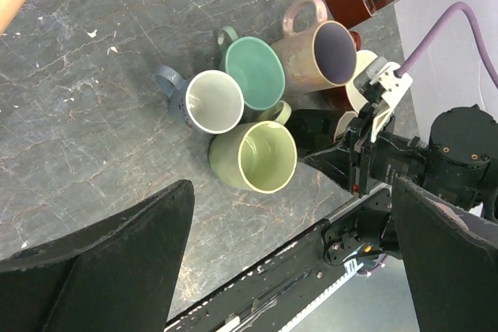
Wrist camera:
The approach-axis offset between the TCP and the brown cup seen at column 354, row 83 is 0.18 m.
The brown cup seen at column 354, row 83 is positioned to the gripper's right.
